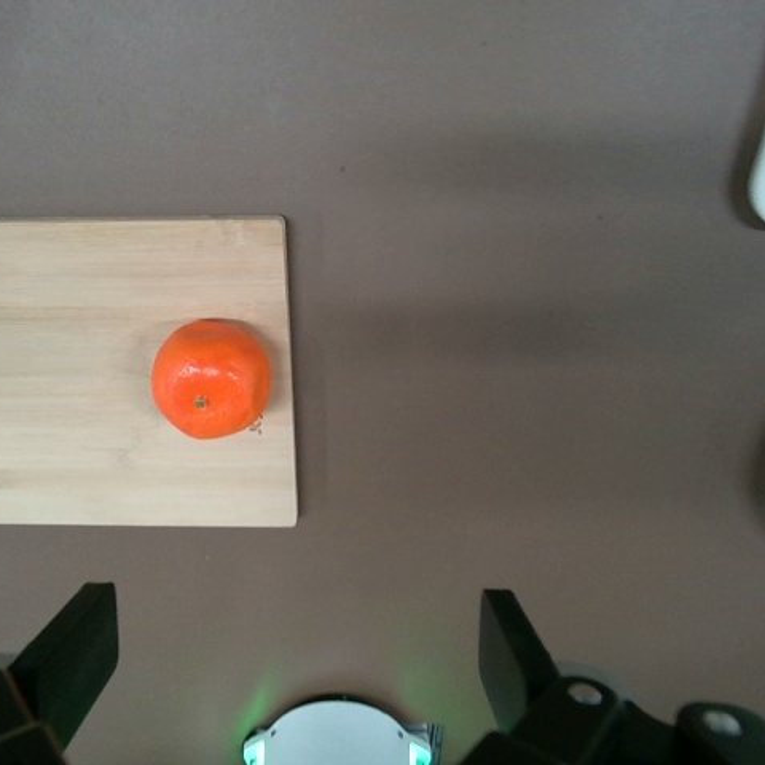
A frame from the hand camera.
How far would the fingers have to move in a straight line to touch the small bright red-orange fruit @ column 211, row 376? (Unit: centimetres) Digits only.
23.0
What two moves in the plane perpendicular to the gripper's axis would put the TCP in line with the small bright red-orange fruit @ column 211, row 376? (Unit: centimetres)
6.7 left and 5.1 up
